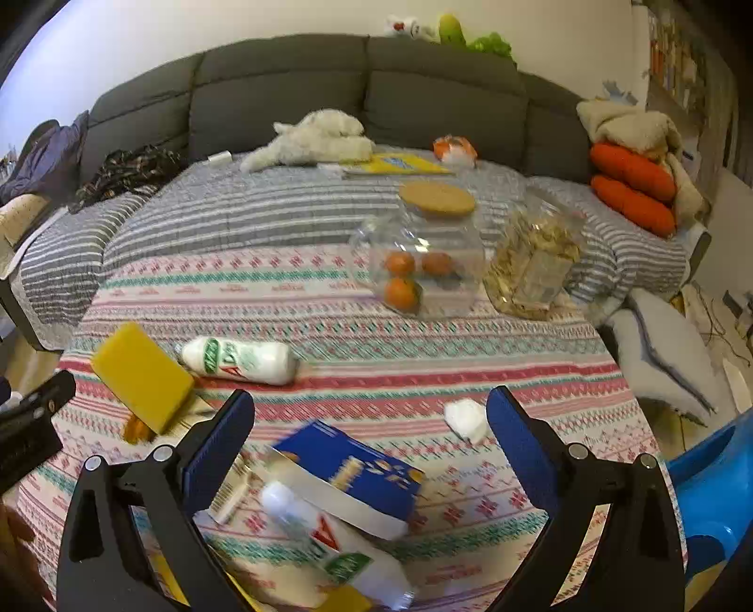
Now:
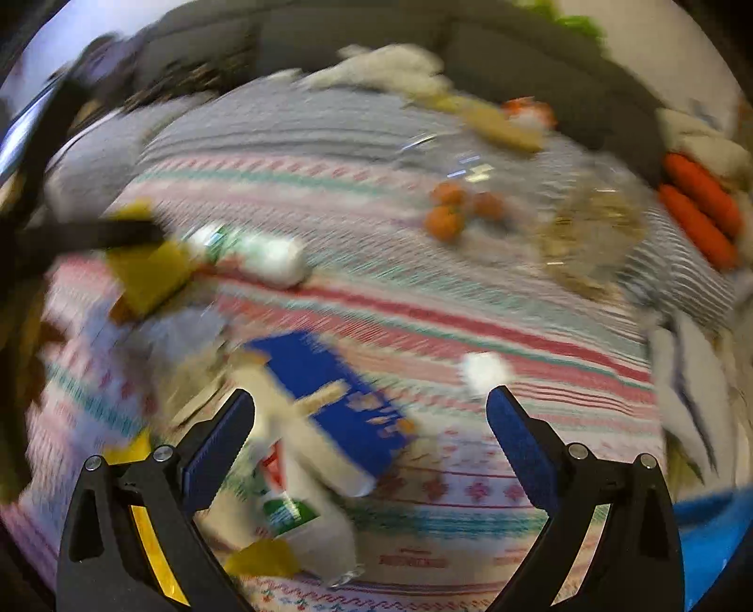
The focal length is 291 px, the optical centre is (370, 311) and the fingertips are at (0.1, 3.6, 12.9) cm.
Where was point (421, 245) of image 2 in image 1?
[385, 317]
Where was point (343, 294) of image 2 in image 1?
[332, 380]
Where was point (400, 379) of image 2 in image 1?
[400, 439]
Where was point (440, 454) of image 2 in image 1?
[448, 489]
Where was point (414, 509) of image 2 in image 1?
[441, 535]
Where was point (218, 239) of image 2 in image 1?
[211, 350]
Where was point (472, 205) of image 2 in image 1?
[421, 266]
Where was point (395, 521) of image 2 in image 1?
[429, 549]
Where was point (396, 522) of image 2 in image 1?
[431, 549]
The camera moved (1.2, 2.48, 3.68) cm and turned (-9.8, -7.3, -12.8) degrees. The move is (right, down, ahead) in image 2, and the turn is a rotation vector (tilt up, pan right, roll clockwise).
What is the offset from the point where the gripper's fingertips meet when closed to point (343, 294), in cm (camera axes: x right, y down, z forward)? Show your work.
Same point in image 1: (332, 380)
Lens distortion: small
With the camera's turn undone = (332, 380) rotated by (9.8, 7.3, 12.8) degrees = (361, 323)
Shift in y = 323 - 294 = 29 px
Pixels from centre = 323 - 311 = 12 px
Depth = (focal length * move down - pixels from centre * move ahead) / shift = (291 * 2.48 - 12 * 3.68) / 29 = (721.68 - 44.16) / 29 = 677.52 / 29 = 23.4 cm
Right of the camera = (x - centre x) * depth / focal length = (343 - 370) * 23.4 / 291 = -2.2 cm
Down from the camera = (y - centre y) * depth / focal length = (294 - 311) * 23.4 / 291 = -1.4 cm
From the fingertips = (right, down, depth) - fingertips = (-2.2, -1.4, 23.4) - (0.1, 3.6, 12.9) = (-2.3, -5.0, 10.5) cm
Would the fingertips close on that exact spot? no
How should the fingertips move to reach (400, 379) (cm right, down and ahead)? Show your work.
Same point in image 1: (400, 439)
Lens distortion: too large to triangulate
Estimated depth ~ 18.9 cm
Right of the camera = (x - centre x) * depth / focal length = (400 - 370) * 18.9 / 291 = 1.9 cm
Down from the camera = (y - centre y) * depth / focal length = (379 - 311) * 18.9 / 291 = 4.4 cm
From the fingertips = (right, down, depth) - fingertips = (1.9, 4.4, 18.9) - (0.1, 3.6, 12.9) = (1.8, 0.8, 6.0) cm
Would the fingertips close on that exact spot? no
